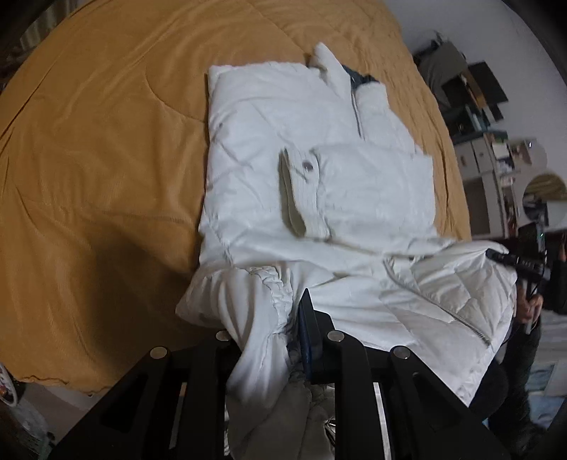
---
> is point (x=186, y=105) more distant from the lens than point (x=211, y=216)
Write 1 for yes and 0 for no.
1
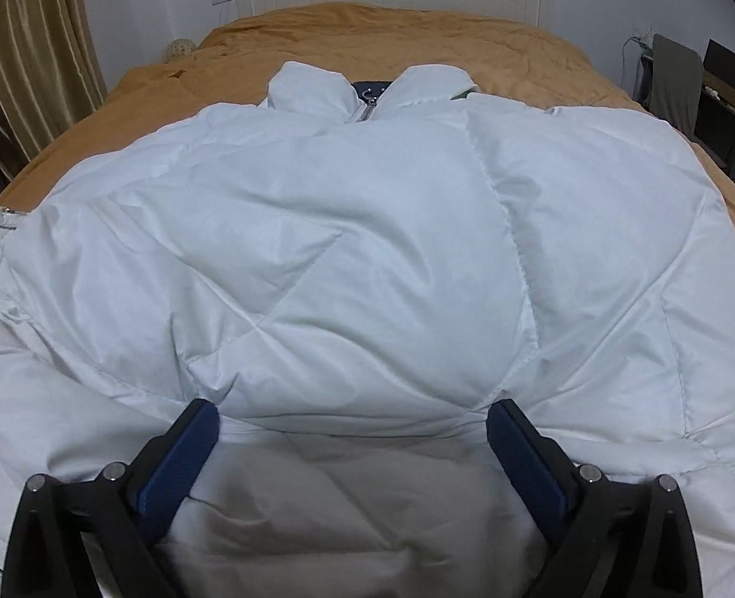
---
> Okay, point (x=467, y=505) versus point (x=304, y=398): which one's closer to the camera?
Point (x=467, y=505)
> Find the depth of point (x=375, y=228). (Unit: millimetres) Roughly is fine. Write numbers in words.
One hundred fourteen millimetres
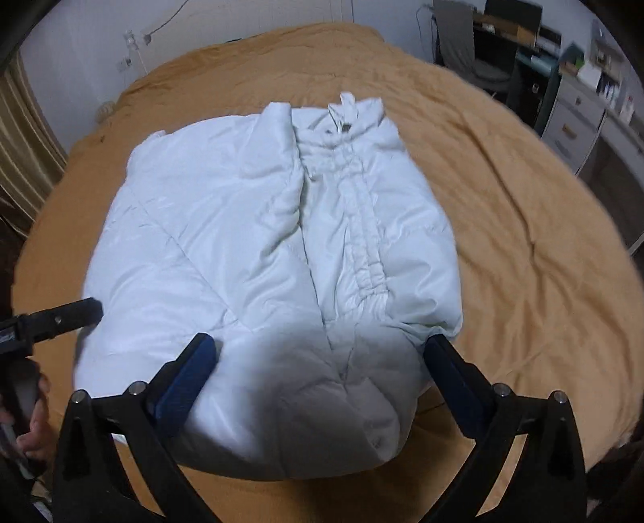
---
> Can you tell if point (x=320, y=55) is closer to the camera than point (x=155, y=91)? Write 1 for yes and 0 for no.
1
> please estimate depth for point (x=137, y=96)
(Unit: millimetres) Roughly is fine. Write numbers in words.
Eight hundred forty-four millimetres
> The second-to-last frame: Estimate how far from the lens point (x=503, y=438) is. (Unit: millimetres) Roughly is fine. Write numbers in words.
Eighty-eight millimetres
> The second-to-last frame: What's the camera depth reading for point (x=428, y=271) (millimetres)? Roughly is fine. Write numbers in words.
One hundred ten millimetres
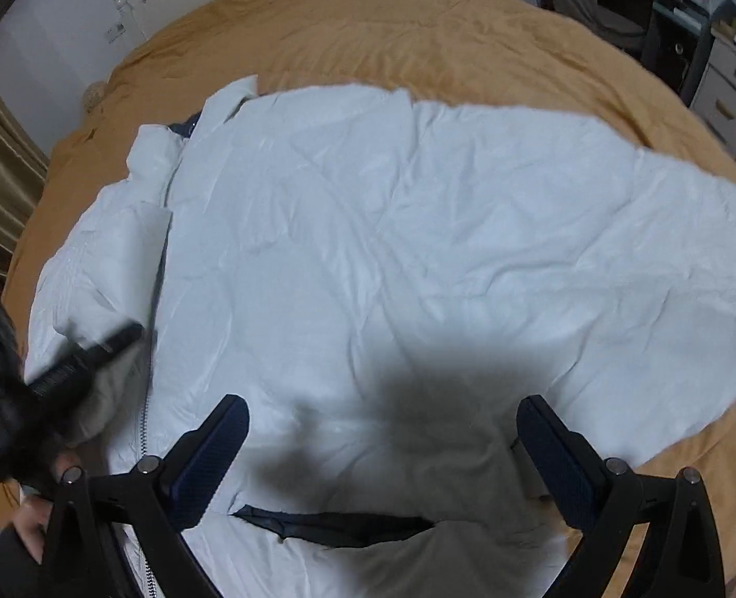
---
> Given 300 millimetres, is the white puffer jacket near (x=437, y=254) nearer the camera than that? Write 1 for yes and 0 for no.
1
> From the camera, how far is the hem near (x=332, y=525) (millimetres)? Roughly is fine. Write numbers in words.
One hundred fifty-five millimetres
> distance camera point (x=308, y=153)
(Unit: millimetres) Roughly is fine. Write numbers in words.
Two hundred fifty-six millimetres
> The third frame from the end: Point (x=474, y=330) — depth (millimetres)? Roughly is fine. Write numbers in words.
One hundred nine millimetres
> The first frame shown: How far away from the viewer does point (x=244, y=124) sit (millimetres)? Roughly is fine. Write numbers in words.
Two hundred thirty-two millimetres
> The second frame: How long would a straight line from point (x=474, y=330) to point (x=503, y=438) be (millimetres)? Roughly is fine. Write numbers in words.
Thirty-eight millimetres
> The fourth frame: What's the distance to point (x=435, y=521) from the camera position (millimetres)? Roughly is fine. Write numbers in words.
One hundred thirty-nine millimetres
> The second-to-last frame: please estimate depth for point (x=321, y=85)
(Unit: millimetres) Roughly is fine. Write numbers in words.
Five hundred seven millimetres
